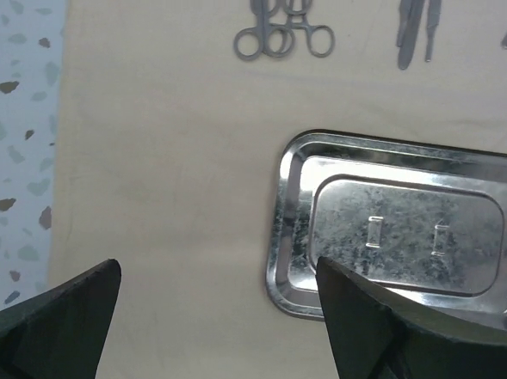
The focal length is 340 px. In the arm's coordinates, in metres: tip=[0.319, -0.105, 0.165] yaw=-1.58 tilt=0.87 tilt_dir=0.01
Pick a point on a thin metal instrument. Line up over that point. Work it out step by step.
Thin metal instrument: pixel (431, 23)
Spot straight below the gripper: (229, 241)
Offset right in the picture ~ 0.181 m
Offset up in the picture ~ 0.197 m
Picture right, in the arm's axes = (cos(yaw), sin(yaw)) = (cos(-1.58), sin(-1.58)) = (-0.009, -1.000)
Picture up, in the arm's axes = (-sin(yaw), cos(yaw)) = (1.000, -0.009)
Move = offset right * picture right + offset up * picture up = 0.181 * (-0.009, -1.000) + 0.197 * (1.000, -0.009) = (0.195, -0.183) m
Goal = tip + move = (0.319, -0.105) + (0.195, -0.183) = (0.514, -0.288) m
Length of the move = sqrt(0.195**2 + (-0.183)**2) = 0.267 m
Lined up already (within 0.02 m)? 0.267 >= 0.02, so no
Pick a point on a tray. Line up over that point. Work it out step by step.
Tray: pixel (406, 214)
Spot straight below the gripper: (229, 241)
Offset right in the picture ~ 0.158 m
Offset up in the picture ~ 0.025 m
Picture right, in the arm's axes = (cos(yaw), sin(yaw)) = (cos(-1.58), sin(-1.58)) = (-0.009, -1.000)
Picture up, in the arm's axes = (-sin(yaw), cos(yaw)) = (1.000, -0.009)
Move = offset right * picture right + offset up * picture up = 0.158 * (-0.009, -1.000) + 0.025 * (1.000, -0.009) = (0.024, -0.158) m
Goal = tip + move = (0.319, -0.105) + (0.024, -0.158) = (0.343, -0.263) m
Length of the move = sqrt(0.024**2 + (-0.158)**2) = 0.160 m
Lined up already (within 0.02 m)? 0.160 >= 0.02, so no
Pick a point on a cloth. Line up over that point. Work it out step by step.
Cloth: pixel (176, 129)
Spot straight below the gripper: (229, 241)
Offset right in the picture ~ -0.047 m
Offset up in the picture ~ 0.100 m
Picture right, in the arm's axes = (cos(yaw), sin(yaw)) = (cos(-1.58), sin(-1.58)) = (-0.009, -1.000)
Picture up, in the arm's axes = (-sin(yaw), cos(yaw)) = (1.000, -0.009)
Move = offset right * picture right + offset up * picture up = -0.047 * (-0.009, -1.000) + 0.100 * (1.000, -0.009) = (0.100, 0.046) m
Goal = tip + move = (0.319, -0.105) + (0.100, 0.046) = (0.419, -0.059) m
Length of the move = sqrt(0.100**2 + 0.046**2) = 0.110 m
Lined up already (within 0.02 m)? 0.110 >= 0.02, so no
